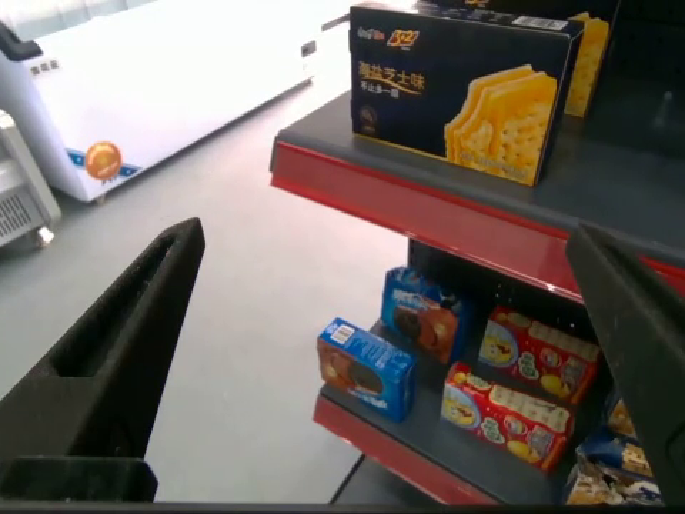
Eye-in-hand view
Tell me how far into the scene pixel (124, 177) sits, measured from the camera.
188 centimeters
Which object has the greater depth, pixel (277, 37) or pixel (296, 267)?
pixel (277, 37)
Estimate, in the real 3D scene, the distance from pixel (278, 224) to pixel (296, 267).
24 centimeters
